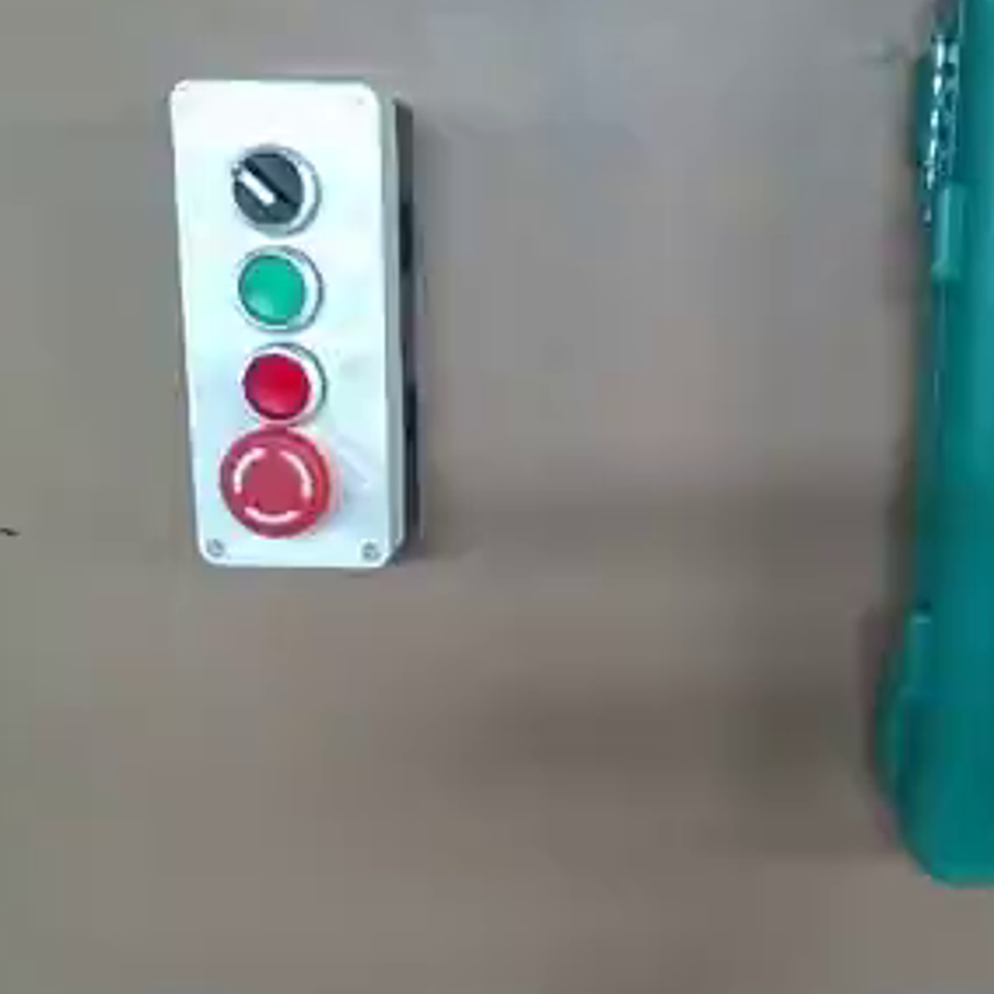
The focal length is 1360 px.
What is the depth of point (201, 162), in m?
0.461
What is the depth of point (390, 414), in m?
0.493
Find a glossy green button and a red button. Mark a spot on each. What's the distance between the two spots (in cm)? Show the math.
Glossy green button: at (274, 281), depth ~ 46.7 cm
Red button: at (274, 474), depth ~ 47.4 cm
Difference in the image plane ~ 6.6 cm
Depth difference = 47.4 - 46.7 = 0.7 cm
Distance = sqrt(difference in the image plane**2 + depth difference**2) = sqrt(6.6**2 + 0.7**2) = 6.6 cm
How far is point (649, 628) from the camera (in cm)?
57.9
